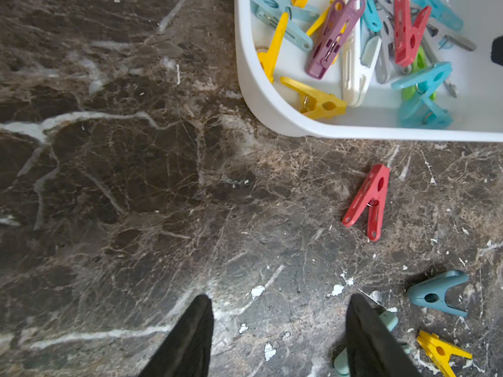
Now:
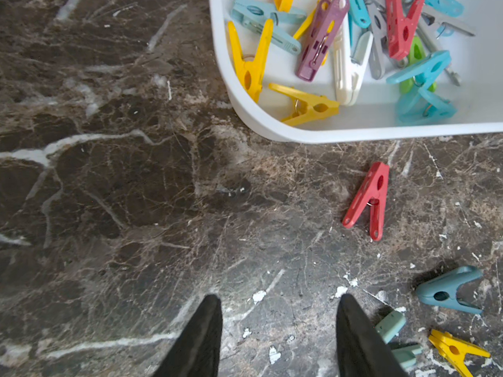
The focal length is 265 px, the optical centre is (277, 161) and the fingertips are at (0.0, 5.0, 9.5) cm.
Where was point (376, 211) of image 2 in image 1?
[375, 212]
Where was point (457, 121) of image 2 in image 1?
[455, 129]
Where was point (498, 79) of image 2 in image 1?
[493, 93]
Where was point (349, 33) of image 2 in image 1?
[360, 36]
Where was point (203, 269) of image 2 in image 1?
[203, 261]
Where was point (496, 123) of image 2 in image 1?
[490, 133]
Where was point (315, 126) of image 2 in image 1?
[324, 121]
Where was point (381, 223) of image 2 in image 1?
[379, 224]
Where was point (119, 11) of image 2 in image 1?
out of view
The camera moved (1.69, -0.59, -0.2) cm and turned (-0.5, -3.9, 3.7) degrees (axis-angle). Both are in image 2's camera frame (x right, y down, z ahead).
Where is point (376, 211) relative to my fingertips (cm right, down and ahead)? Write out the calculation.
Same point in image 1: (375, 212)
Lens distortion: small
Without the rotation = (375, 212) rotated by (0.5, 3.9, -3.7) degrees = (399, 204)
Parallax in x = 399 - 376 = 23 px
Pixels from centre = 399 - 277 = 122 px
Depth = (focal length × move right - pixels from centre × move ahead) / parallax = (265 × 1.69 - 122 × (-0.2)) / 23 = (447.85 - (-24.4)) / 23 = 472.25 / 23 = 20.5 cm
Right of the camera ≈ 7.7 cm
Down from the camera ≈ 3.7 cm
Offset = (right, down, depth) - fingertips = (7.7, 3.7, 20.5) - (0.0, 5.0, 9.5) = (7.7, -1.3, 11.0) cm
Between the fingers? no
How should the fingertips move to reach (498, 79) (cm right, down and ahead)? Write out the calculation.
Same point in image 1: (493, 93)
Lens distortion: small
Without the rotation = (493, 93) rotated by (0.5, 3.9, -3.7) degrees = (520, 71)
Parallax in x = 520 - 498 = 22 px
Pixels from centre = 520 - 277 = 243 px
Depth = (focal length × move right - pixels from centre × move ahead) / parallax = (265 × 1.69 - 243 × (-0.2)) / 22 = (447.85 - (-48.6)) / 22 = 496.45 / 22 = 22.6 cm
Right of the camera ≈ 19.0 cm
Down from the camera ≈ -6.6 cm
Offset = (right, down, depth) - fingertips = (19.0, -6.6, 22.6) - (0.0, 5.0, 9.5) = (19.0, -11.6, 13.1) cm
Between the fingers? no
